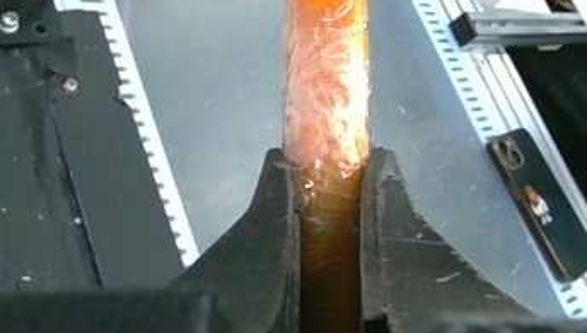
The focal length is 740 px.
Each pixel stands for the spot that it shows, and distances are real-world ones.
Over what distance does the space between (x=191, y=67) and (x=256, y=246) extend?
45.2cm

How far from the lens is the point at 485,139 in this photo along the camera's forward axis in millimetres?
708

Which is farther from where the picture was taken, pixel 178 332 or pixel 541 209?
pixel 541 209

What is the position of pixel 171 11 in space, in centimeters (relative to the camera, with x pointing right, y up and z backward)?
(-9.1, 11.7, -54.9)

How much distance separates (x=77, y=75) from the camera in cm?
47.7

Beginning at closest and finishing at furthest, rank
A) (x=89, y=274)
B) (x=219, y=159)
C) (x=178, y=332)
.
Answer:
(x=178, y=332) → (x=89, y=274) → (x=219, y=159)

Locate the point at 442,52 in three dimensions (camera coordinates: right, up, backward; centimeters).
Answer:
(15.2, 11.6, -73.4)

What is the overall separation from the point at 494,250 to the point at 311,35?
1.776 ft

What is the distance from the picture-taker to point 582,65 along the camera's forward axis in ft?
3.122

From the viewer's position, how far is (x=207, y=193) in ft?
1.635

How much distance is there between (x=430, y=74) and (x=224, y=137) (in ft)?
0.872

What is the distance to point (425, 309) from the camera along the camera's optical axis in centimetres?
7.7

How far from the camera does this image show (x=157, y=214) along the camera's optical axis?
46.9 cm

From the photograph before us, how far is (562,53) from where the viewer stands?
950mm

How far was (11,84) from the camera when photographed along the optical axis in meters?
0.450

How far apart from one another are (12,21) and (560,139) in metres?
0.698

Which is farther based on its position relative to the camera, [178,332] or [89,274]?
[89,274]

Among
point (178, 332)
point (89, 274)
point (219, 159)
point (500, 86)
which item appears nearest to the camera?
point (178, 332)

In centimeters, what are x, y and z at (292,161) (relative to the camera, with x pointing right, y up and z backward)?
(0.0, 0.1, -13.6)

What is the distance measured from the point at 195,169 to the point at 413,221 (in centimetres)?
40.2

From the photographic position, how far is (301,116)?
13.7 centimetres

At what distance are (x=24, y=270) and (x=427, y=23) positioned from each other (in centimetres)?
47.8
